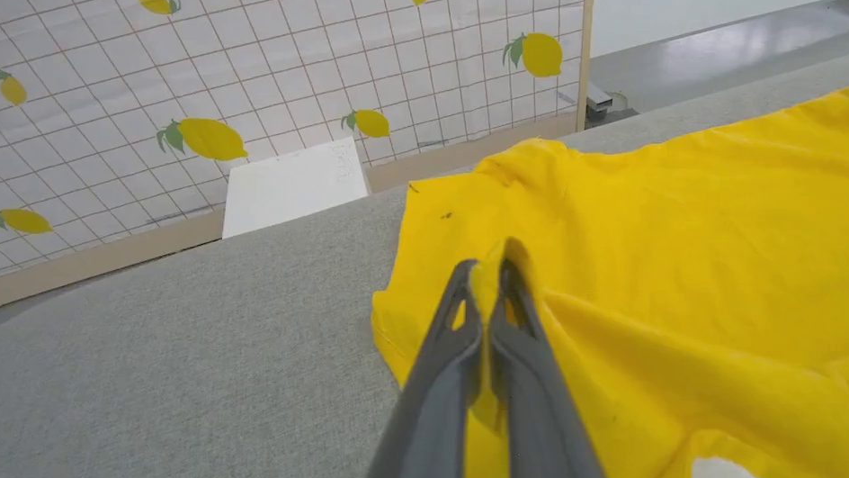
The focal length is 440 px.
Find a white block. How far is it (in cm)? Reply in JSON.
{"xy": [290, 186], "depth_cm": 71.9}
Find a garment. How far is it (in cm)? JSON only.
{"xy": [749, 239], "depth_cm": 24.2}
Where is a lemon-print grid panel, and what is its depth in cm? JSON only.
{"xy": [210, 51], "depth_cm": 63.7}
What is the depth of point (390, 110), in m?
0.794
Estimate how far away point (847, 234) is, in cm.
23.6
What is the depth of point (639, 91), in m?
1.086
